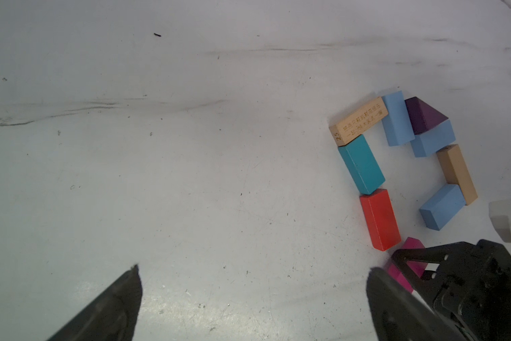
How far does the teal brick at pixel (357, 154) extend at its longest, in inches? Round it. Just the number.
2
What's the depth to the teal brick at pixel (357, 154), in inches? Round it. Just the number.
10
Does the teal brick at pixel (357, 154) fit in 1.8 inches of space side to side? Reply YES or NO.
YES
